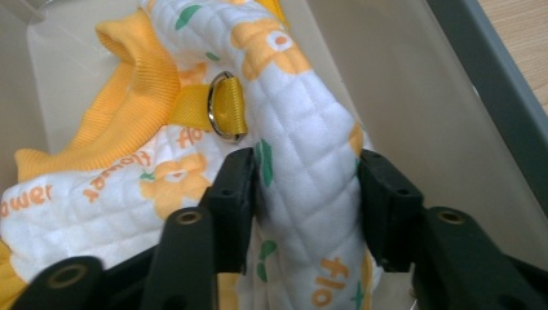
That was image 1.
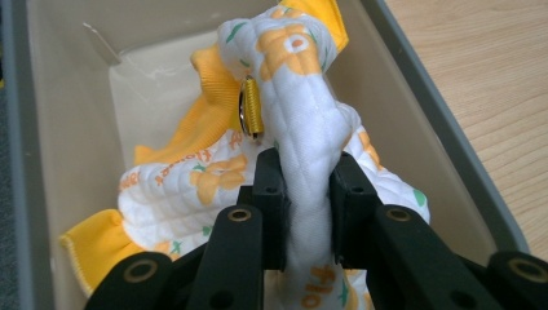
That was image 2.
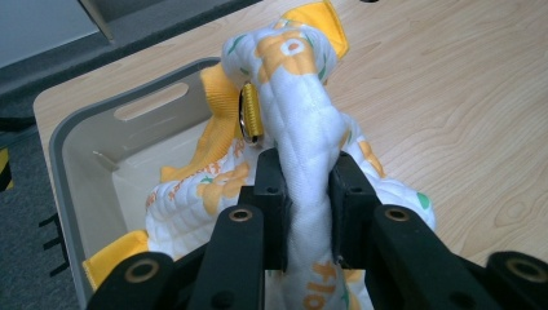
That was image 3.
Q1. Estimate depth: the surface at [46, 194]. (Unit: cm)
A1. 97.9

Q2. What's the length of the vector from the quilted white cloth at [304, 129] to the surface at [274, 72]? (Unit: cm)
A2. 2.3

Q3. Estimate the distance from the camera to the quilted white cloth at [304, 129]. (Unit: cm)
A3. 8.3

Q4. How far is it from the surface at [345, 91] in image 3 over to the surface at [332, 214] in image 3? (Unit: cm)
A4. 32.9

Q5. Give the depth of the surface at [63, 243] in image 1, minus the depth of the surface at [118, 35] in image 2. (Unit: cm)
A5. -11.1

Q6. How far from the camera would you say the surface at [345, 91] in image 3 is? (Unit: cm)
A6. 38.5

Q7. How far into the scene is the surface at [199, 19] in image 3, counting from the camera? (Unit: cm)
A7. 136.3

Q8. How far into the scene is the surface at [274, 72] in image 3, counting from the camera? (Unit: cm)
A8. 9.1

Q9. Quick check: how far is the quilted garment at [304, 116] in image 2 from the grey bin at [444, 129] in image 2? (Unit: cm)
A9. 9.0

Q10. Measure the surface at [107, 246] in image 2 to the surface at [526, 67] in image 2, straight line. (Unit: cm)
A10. 35.4

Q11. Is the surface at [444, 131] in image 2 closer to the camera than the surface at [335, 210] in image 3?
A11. No

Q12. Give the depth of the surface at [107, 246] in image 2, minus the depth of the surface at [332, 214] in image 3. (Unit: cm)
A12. 4.5

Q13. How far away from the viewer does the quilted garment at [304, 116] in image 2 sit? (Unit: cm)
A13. 8.1

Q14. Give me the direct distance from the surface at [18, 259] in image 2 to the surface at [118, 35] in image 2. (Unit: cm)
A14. 17.9

